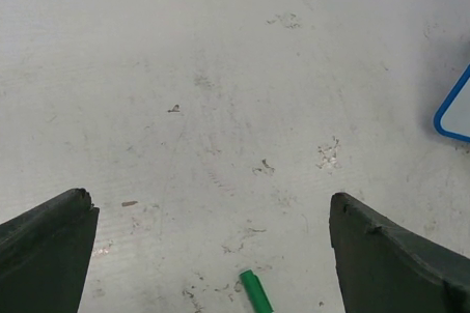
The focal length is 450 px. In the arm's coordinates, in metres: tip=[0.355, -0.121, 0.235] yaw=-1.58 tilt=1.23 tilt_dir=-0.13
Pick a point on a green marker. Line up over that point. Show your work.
Green marker: pixel (250, 280)
Spot straight below the gripper: (132, 257)
Error right in the image: about 0.095 m
Error up in the image: about -0.016 m
Image right, in the arm's axes = (cos(yaw), sin(yaw)) = (cos(-1.58), sin(-1.58)) = (-0.009, -1.000)
Image up, in the arm's axes = (-sin(yaw), cos(yaw)) = (1.000, -0.009)
Move = error right * image right + error up * image up = 0.095 * (-0.009, -1.000) + (-0.016) * (1.000, -0.009) = (-0.017, -0.095) m
New position = tip + move = (0.355, -0.121) + (-0.017, -0.095) = (0.338, -0.216) m
Distance to move = sqrt((-0.017)^2 + (-0.095)^2) = 0.097 m
Lined up before moving (within 0.02 m)? 0.097 >= 0.02, so no
